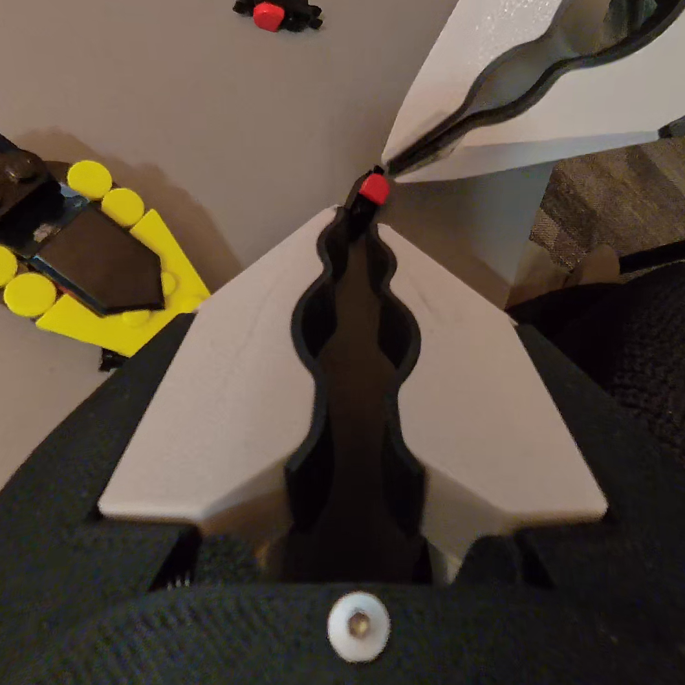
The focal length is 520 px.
Which of the point at (107, 618) or the point at (480, 233) is the shorter distance from the camera? Format: JSON
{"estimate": "point at (107, 618)"}
Guess how far the point at (337, 251) is from the lens. (in cm) Format: JSON
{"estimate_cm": 12.1}
Which is the more distant of the point at (88, 663) and the point at (553, 202)? Format: JSON
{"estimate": "point at (553, 202)"}
Give the 3D distance separating the point at (107, 618) and the point at (480, 233). (in cm) Format: JSON
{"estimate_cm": 15.8}
i need the depth for the point at (287, 209)
(in cm) Format: JSON
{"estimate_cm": 14.5}
At what distance from the camera does the point at (55, 10) appear? (in cm) Format: JSON
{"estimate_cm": 12.0}
